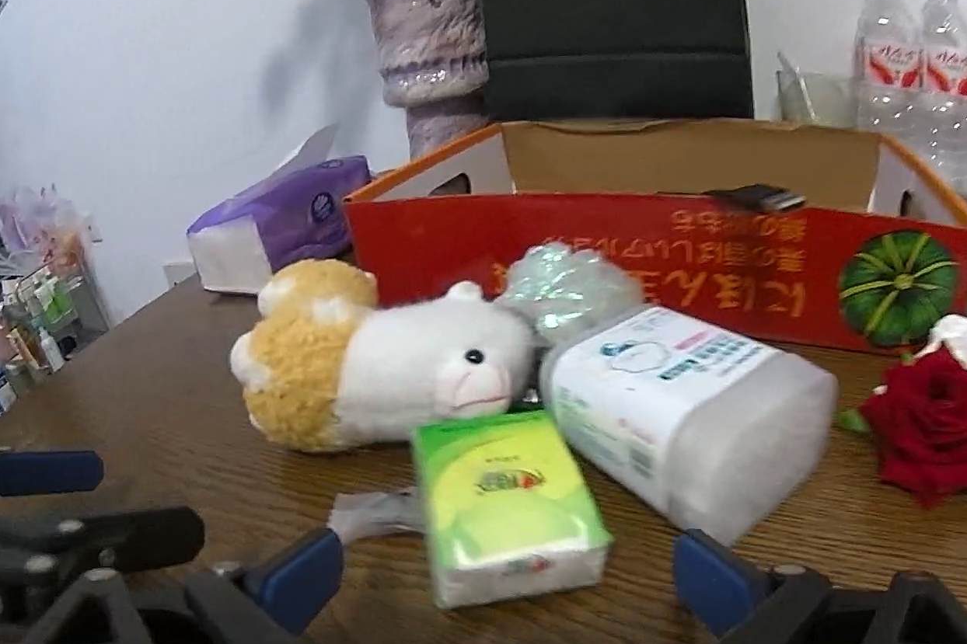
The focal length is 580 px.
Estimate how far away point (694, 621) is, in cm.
14.8
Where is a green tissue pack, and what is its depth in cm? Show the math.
Location: (500, 506)
Edge pixels: (425, 520), (591, 493)
Span in the image = √((591 − 425)² + (520 − 493)²) = 168 px
Physical span ≈ 4.9 cm
Depth = focal length × physical span / span in the image = 580 × 4.9 / 168 = 16.9 cm
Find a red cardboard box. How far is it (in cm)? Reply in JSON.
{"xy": [664, 250], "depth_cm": 24.7}
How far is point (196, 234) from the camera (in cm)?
39.2
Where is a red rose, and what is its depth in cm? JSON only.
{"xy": [935, 422], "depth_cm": 15.3}
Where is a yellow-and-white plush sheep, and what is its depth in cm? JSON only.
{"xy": [384, 360], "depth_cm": 20.9}
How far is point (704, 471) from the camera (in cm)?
15.1
